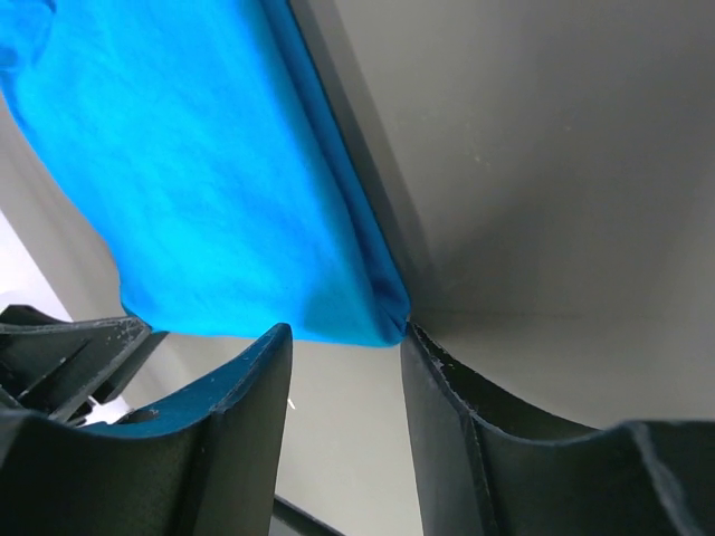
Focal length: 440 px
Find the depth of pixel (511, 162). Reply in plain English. Pixel (511, 162) sits about 10.1 cm away.
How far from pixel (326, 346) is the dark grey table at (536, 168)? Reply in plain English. Roughly 12.4 cm.
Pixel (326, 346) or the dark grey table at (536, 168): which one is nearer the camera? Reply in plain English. I'd say the dark grey table at (536, 168).
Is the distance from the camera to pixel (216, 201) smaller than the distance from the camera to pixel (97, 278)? yes
